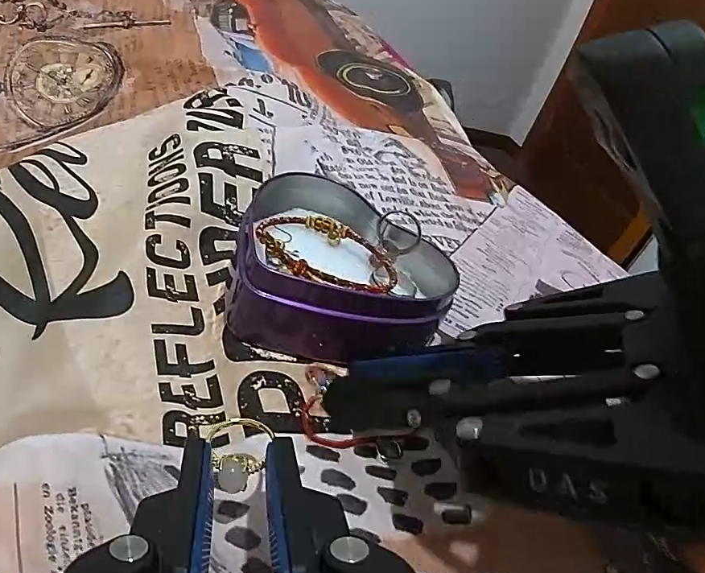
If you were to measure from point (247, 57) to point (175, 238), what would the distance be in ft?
1.40

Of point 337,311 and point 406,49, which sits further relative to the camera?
point 406,49

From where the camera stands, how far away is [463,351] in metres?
0.17

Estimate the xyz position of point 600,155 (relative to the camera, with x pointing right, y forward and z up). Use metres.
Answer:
(1.059, 1.832, 0.549)

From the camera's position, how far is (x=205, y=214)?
237 millimetres

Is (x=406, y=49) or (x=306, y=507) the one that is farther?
(x=406, y=49)

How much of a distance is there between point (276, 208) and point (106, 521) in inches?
5.64

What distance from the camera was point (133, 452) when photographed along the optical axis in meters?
0.13

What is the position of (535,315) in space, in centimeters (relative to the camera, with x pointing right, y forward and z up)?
(7.0, 17.7, -1.0)

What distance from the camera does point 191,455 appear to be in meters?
0.10

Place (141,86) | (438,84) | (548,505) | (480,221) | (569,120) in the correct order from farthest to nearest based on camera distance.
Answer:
(569,120), (438,84), (141,86), (480,221), (548,505)

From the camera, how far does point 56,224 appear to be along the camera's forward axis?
0.21 m

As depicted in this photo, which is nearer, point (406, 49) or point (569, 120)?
point (406, 49)

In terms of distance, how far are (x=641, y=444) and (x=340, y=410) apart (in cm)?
10.1

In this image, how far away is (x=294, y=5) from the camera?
2.296ft

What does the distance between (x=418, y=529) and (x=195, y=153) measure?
0.22 metres

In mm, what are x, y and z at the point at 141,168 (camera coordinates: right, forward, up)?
(-122, 269, 73)

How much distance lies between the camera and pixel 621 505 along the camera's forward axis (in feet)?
0.27

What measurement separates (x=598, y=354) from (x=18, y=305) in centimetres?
22.8

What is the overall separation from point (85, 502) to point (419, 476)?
0.359 ft

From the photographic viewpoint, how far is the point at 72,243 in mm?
215

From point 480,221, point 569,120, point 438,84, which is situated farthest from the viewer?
point 569,120

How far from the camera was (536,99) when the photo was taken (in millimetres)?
2100
